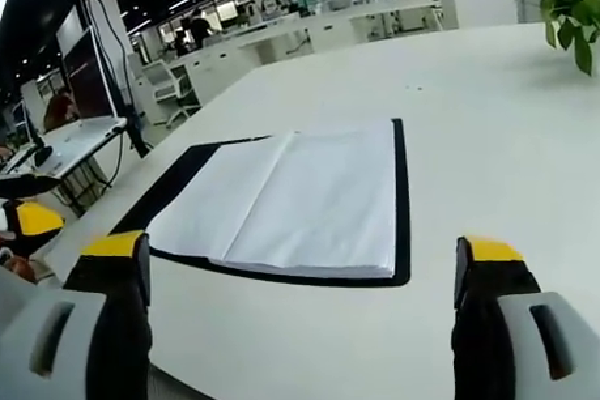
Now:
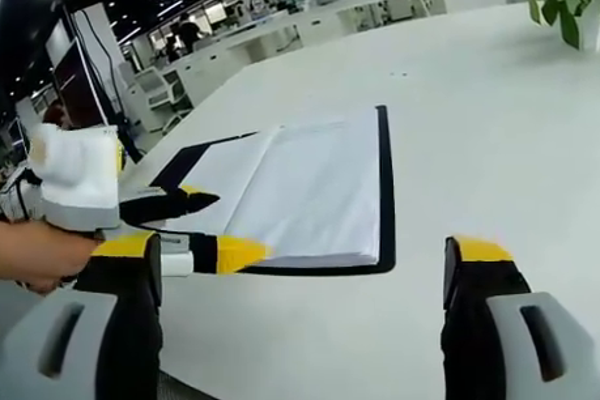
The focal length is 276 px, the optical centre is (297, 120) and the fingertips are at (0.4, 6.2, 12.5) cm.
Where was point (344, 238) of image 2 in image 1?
[362, 251]
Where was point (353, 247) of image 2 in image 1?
[371, 260]
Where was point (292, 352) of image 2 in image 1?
[303, 359]
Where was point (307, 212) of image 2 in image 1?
[324, 222]
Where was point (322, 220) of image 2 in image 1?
[339, 231]
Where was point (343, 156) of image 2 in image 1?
[359, 167]
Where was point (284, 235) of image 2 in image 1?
[300, 245]
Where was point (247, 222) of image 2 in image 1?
[261, 229]
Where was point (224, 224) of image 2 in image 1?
[236, 229]
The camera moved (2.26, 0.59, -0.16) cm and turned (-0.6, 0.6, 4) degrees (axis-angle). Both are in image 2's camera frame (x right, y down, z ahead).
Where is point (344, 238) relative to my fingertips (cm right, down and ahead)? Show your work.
Same point in image 1: (362, 251)
Lens distortion: too large to triangulate
Estimated depth ≈ 24.3 cm
Right of the camera ≈ 4.5 cm
Down from the camera ≈ 11.2 cm
Offset = (right, down, depth) − fingertips = (4.5, 11.2, 24.3) − (0.4, 6.2, 12.5) = (4.1, 5.0, 11.8) cm
Would the fingertips close on that exact spot? no
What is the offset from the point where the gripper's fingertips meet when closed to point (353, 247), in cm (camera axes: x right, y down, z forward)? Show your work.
Same point in image 1: (371, 260)
Lens distortion: too large to triangulate
Estimated depth ≈ 22.9 cm
Right of the camera ≈ 5.1 cm
Down from the camera ≈ 11.5 cm
Offset = (right, down, depth) − fingertips = (5.1, 11.5, 22.9) − (0.4, 6.2, 12.5) = (4.7, 5.3, 10.4) cm
Would the fingertips close on that exact spot? no
